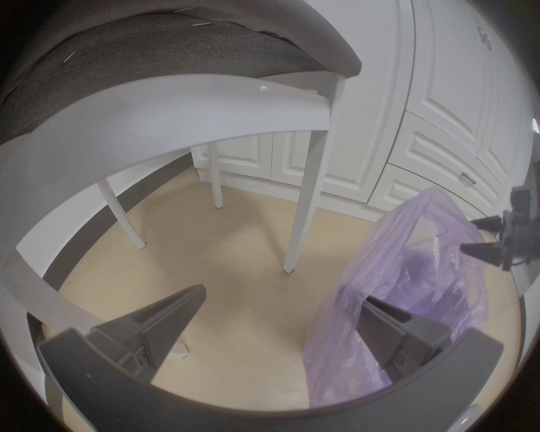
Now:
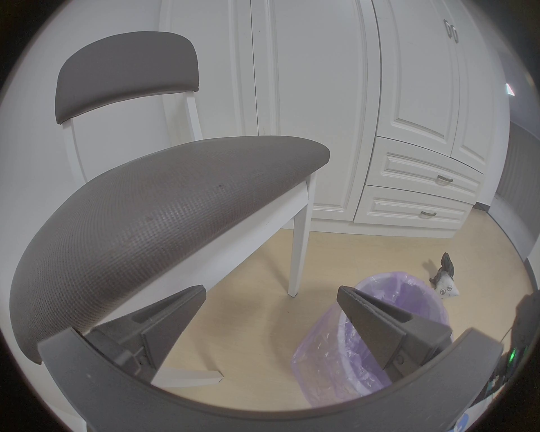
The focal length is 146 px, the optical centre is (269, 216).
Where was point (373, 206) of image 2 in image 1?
[391, 190]
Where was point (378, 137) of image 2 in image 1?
[407, 112]
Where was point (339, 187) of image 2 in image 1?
[358, 160]
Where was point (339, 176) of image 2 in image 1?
[360, 147]
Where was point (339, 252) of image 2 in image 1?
[347, 234]
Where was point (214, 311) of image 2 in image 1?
[195, 275]
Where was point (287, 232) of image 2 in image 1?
[293, 204]
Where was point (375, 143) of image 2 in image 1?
[403, 117]
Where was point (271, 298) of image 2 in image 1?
[263, 271]
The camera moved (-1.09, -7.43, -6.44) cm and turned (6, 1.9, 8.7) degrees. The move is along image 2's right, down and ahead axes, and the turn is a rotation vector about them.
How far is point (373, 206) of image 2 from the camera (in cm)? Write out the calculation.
Match in image 1: (391, 190)
Lens distortion: too large to triangulate
Depth by eye ≈ 53.3 cm
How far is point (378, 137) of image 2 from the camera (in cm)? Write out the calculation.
Match in image 1: (407, 112)
Lens distortion: too large to triangulate
Depth by eye ≈ 38.0 cm
